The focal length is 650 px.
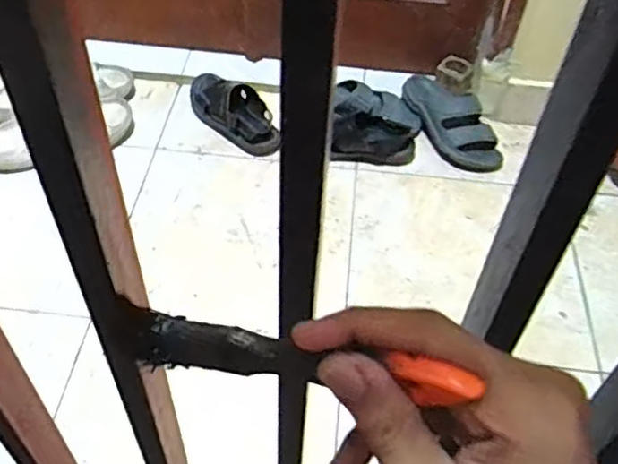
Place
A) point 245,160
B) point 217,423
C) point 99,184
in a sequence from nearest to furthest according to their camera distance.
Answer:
point 99,184 < point 217,423 < point 245,160

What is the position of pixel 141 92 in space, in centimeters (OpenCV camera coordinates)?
(-36.8, -30.7, 142.5)

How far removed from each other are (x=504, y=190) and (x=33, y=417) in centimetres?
103.5

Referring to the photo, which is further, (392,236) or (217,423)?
(392,236)

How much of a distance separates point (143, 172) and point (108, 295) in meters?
0.994

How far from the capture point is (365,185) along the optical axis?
1277 mm

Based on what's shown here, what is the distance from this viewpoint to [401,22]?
144.9cm

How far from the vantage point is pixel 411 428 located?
0.215 m

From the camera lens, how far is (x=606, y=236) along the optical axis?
1.252 metres

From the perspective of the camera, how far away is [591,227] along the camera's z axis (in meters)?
1.268

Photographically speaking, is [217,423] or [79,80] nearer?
[79,80]

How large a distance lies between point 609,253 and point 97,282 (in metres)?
1.128

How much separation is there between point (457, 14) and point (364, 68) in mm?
235

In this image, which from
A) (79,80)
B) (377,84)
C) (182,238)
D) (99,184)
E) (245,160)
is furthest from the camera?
(377,84)

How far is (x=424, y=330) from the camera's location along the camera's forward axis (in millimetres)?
218

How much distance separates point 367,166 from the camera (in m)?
1.320

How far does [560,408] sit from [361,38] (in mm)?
1380

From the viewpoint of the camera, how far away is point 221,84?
1393 millimetres

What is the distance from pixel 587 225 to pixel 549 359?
0.338 metres

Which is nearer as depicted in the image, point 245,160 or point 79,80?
point 79,80

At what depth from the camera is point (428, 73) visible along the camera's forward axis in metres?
1.487

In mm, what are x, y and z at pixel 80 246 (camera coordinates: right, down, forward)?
(-99, 6, 280)

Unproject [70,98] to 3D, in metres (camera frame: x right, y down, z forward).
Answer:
(-0.086, -0.048, 0.234)
